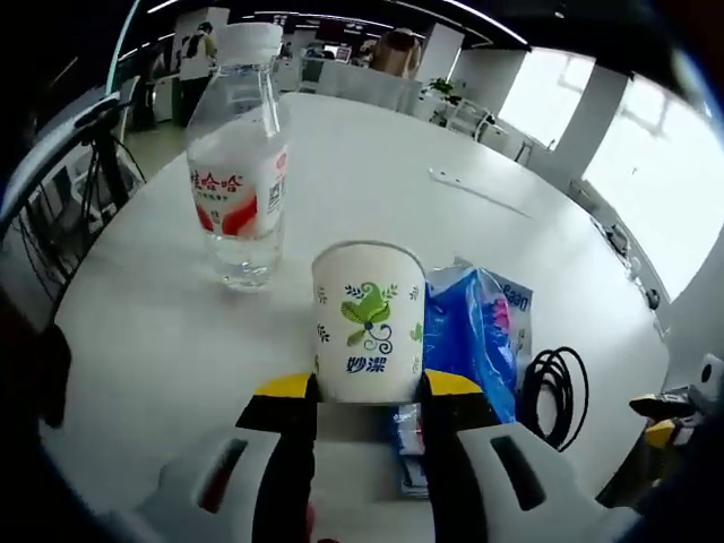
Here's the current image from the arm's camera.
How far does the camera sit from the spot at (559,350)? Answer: Looks like 153 mm.
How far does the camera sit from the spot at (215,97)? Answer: Looks like 69 mm.
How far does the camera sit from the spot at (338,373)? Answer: Looks like 97 mm.
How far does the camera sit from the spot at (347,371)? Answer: Looks like 95 mm.
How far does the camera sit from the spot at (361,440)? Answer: Looks like 122 mm.
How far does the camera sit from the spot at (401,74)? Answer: Looks like 1855 mm.
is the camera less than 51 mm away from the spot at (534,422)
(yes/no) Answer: No
